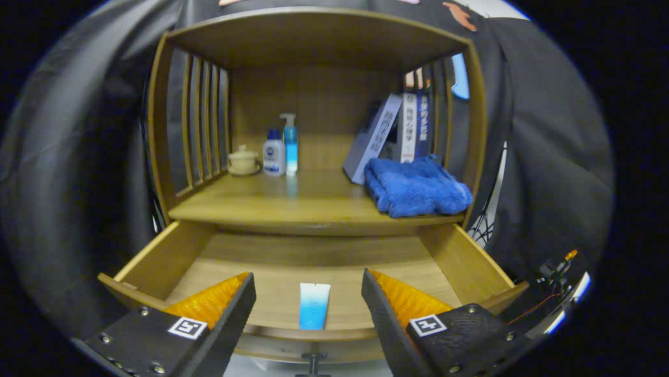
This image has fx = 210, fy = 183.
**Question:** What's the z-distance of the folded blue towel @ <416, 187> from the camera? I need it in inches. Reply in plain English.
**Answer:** Roughly 12.4 inches.

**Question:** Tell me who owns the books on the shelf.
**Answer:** I can't tell who owns the books from the photo.

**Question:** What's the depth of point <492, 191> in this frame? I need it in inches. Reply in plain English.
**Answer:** Its depth is about 36.5 inches.

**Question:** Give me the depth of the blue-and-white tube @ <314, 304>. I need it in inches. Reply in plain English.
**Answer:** Approximately 10.3 inches.

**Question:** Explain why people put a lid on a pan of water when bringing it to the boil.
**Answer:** A lid traps heat and steam, so the water boils faster.

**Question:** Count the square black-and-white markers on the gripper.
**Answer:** There are two square markers on the gripper.

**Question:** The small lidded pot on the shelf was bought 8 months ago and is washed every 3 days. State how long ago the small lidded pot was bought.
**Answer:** 8 months ago

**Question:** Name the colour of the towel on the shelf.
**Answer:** Blue

